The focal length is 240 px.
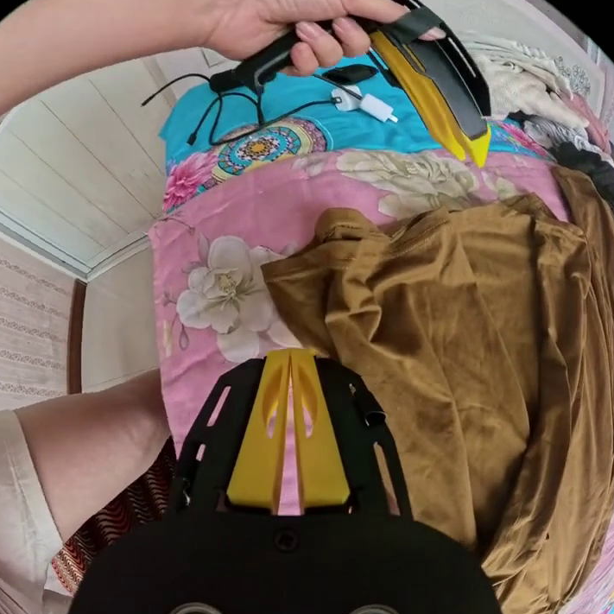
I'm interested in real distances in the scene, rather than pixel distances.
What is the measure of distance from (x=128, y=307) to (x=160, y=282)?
103.8 centimetres

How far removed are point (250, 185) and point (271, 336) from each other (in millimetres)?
198

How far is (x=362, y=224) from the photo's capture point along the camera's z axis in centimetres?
21.4

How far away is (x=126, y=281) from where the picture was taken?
1.08m

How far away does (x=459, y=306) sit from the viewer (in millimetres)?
204

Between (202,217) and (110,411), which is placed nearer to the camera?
(110,411)

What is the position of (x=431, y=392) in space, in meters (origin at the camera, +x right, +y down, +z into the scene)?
(0.103, 0.065, 0.176)

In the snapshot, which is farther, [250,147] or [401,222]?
[250,147]

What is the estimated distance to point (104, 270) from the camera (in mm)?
1137

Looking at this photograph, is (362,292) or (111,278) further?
(111,278)

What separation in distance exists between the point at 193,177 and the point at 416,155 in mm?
334

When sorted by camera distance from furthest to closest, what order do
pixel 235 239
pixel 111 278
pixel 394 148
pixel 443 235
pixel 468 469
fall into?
pixel 111 278 > pixel 394 148 > pixel 235 239 > pixel 443 235 > pixel 468 469

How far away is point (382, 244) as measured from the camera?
8.81 inches

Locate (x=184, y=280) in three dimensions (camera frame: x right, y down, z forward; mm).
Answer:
(-140, -35, 260)

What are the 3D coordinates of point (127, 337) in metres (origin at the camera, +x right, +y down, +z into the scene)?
(-0.870, 0.114, 0.974)

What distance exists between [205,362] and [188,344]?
3.0 cm

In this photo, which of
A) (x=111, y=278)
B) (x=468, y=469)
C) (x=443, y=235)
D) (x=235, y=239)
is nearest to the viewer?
(x=468, y=469)

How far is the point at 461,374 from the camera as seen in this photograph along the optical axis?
0.18m

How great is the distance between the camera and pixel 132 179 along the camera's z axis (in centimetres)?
81.2

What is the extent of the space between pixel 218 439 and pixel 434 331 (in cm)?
19.3

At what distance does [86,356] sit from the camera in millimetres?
957

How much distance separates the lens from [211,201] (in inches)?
11.44

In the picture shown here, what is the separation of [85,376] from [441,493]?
1.52 metres
